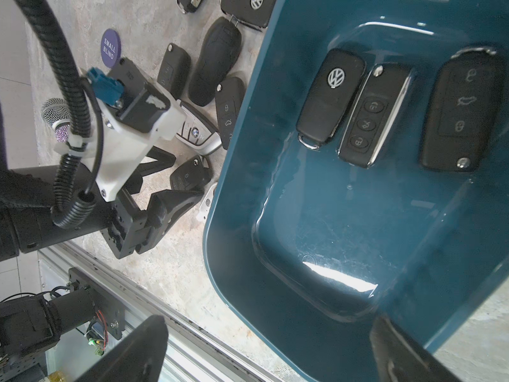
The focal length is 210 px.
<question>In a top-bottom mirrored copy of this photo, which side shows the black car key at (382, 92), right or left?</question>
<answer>Right.</answer>
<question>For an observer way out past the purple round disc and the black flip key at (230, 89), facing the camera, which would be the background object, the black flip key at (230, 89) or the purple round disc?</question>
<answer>The black flip key.</answer>
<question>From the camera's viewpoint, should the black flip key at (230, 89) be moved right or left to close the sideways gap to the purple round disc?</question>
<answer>Left.</answer>
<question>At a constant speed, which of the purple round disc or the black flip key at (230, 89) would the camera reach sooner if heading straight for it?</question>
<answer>The black flip key.</answer>
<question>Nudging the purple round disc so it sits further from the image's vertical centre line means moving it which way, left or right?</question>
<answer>Left.</answer>
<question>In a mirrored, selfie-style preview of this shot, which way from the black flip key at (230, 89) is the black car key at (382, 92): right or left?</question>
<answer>Left.</answer>
